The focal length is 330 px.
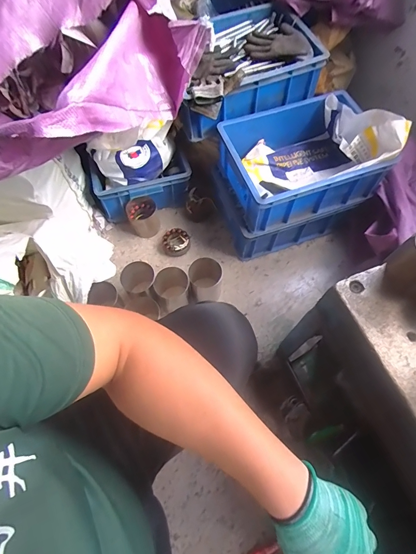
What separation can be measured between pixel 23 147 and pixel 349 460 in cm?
92.7

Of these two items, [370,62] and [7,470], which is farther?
[370,62]

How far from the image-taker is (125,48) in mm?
557

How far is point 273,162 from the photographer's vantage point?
98.6 cm

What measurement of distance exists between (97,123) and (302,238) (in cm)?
74.9

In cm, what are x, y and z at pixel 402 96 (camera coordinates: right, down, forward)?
(66.4, -61.5, 112.0)

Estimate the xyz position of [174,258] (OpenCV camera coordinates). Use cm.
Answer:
(-10.6, -5.7, 103.7)

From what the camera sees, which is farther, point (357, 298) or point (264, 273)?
point (264, 273)

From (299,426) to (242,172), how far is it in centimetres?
63.0

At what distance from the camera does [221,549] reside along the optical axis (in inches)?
28.84

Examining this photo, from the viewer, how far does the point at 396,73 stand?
3.641 feet

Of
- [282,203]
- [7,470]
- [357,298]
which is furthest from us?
[282,203]

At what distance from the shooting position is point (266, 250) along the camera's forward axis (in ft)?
3.389

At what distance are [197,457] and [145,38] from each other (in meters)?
0.896

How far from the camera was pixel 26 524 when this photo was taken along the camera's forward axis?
0.732 ft

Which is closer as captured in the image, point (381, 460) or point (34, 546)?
point (34, 546)

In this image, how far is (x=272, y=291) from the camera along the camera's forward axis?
995 mm

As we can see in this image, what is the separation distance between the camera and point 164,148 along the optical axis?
980 mm

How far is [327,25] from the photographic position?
3.200ft

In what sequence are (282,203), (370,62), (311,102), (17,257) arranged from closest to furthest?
(17,257) < (282,203) < (311,102) < (370,62)

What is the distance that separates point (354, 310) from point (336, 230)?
0.627m

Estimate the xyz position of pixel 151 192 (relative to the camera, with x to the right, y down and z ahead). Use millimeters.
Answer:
(-176, -265, 1025)

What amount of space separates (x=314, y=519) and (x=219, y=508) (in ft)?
1.733
